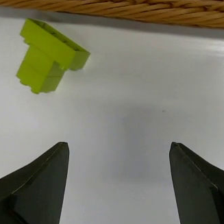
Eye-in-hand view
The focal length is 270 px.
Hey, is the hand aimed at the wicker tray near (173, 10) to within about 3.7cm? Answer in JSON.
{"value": false}
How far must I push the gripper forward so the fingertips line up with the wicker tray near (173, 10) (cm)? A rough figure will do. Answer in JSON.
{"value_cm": 9}
